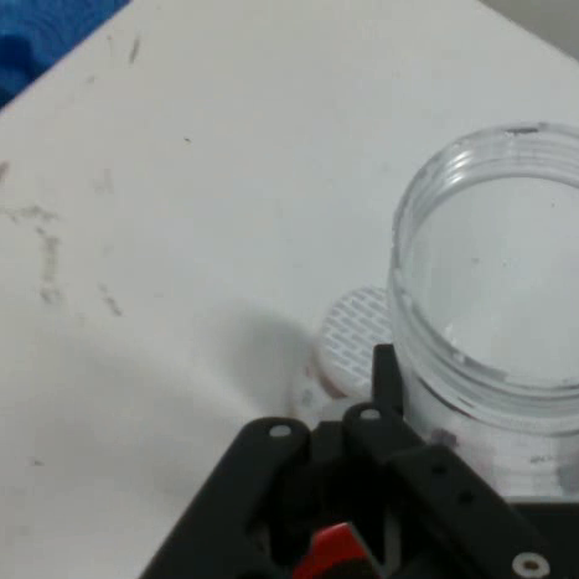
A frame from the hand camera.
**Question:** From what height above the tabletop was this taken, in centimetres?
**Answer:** ~46.6 cm.

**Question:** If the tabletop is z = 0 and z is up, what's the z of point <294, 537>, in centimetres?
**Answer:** ~32.6 cm.

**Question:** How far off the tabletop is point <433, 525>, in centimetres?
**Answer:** ~36.5 cm.

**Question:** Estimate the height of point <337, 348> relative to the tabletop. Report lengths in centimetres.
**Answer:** ~11.7 cm.

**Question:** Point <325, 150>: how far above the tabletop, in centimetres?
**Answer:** ~0.0 cm.

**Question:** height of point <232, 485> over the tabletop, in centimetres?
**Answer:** ~34.2 cm.

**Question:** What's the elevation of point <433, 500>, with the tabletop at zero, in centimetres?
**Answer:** ~36.3 cm.

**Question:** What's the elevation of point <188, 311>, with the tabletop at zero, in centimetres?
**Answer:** ~0.0 cm.

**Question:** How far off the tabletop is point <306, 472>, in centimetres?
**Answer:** ~33.2 cm.

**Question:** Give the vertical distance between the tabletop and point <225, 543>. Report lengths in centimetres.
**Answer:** ~35.4 cm.

